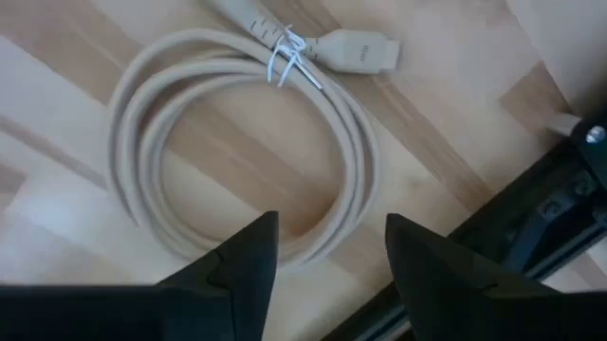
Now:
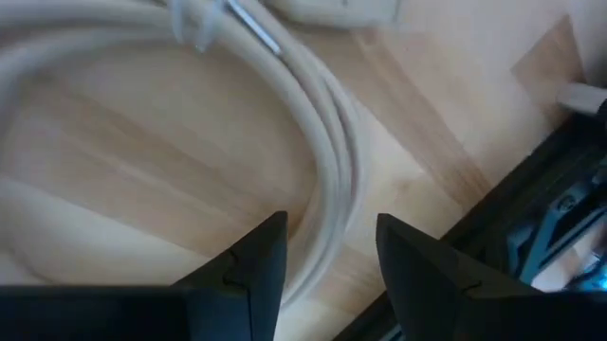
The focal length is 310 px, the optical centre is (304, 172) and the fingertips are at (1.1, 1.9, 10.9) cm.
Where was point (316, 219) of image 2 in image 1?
[339, 202]
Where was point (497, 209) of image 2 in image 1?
[495, 211]
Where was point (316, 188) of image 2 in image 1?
[342, 179]
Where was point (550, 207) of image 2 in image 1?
[537, 210]
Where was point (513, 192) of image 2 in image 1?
[509, 198]
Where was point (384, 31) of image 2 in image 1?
[392, 76]
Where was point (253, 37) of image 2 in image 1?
[308, 81]
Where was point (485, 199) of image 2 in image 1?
[488, 203]
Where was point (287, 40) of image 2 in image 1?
[327, 82]
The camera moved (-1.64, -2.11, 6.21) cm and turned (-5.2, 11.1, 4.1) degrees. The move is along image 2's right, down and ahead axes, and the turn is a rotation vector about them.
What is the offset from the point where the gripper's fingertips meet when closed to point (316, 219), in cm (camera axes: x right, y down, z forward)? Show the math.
Match in image 1: (339, 202)
Lens distortion: small
Without the rotation = (339, 202) rotated by (5.2, -11.1, -4.1) degrees = (280, 173)
Shift in y = 173 - 219 = -46 px
Pixels from centre = 173 - 172 = 1 px
Depth = (focal length * move down - pixels from centre * move ahead) / shift = (310 * (-2.11) - 1 * 6.21) / (-46) = (-654.1 - 6.21) / (-46) = -660.31 / (-46) = 14.4 cm
Right of the camera = (x - centre x) * depth / focal length = (316 - 304) * 14.4 / 310 = 0.6 cm
Down from the camera = (y - centre y) * depth / focal length = (219 - 172) * 14.4 / 310 = 2.2 cm
Offset = (right, down, depth) - fingertips = (0.6, 2.2, 14.4) - (1.1, 1.9, 10.9) = (-0.5, 0.3, 3.5) cm
Is that point where the fingertips would close? no
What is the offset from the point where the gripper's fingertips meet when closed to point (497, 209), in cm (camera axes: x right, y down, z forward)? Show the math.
Match in image 1: (495, 211)
Lens distortion: small
Without the rotation = (495, 211) rotated by (5.2, -11.1, -4.1) degrees = (420, 170)
Shift in x = 420 - 497 = -77 px
Pixels from centre = 420 - 304 = 116 px
Depth = (focal length * move right - pixels from centre * move ahead) / shift = (310 * (-1.64) - 116 * 6.21) / (-77) = (-508.4 - 720.36) / (-77) = -1228.76 / (-77) = 16.0 cm
Right of the camera = (x - centre x) * depth / focal length = (497 - 304) * 16.0 / 310 = 10.0 cm
Down from the camera = (y - centre y) * depth / focal length = (209 - 172) * 16.0 / 310 = 1.9 cm
Offset = (right, down, depth) - fingertips = (10.0, 1.9, 16.0) - (1.1, 1.9, 10.9) = (8.9, 0.0, 5.1) cm
Is that point where the fingertips would close? no
